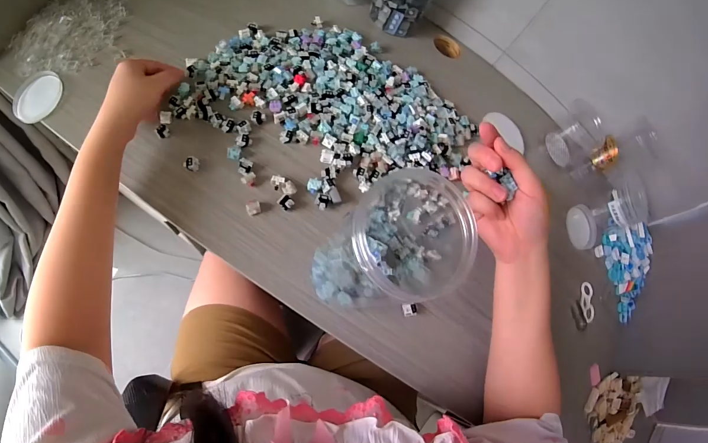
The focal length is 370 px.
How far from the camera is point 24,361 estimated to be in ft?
0.635

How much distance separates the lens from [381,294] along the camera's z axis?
402 mm

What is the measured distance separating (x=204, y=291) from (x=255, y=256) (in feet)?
0.817

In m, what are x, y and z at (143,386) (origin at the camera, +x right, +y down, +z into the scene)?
(-0.261, 0.216, 0.376)

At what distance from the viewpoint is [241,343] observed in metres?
0.504

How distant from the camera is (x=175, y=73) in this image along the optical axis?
1.183ft

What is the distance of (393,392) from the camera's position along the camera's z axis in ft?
1.667

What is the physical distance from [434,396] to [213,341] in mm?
324

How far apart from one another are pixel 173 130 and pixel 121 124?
0.088m

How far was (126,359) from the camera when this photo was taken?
0.953 meters

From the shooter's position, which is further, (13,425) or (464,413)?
(464,413)

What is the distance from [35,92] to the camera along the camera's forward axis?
337 mm

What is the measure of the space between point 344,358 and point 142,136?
435mm

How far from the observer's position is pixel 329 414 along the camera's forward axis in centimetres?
29.3

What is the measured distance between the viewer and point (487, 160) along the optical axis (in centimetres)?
29.9

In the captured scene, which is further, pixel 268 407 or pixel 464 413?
pixel 464 413

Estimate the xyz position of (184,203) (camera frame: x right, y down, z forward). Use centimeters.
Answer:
(-18.6, -2.1, 37.3)

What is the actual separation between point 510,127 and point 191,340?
588mm

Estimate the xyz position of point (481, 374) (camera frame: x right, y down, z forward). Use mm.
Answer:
(169, 185, 410)

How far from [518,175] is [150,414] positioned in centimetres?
47.9
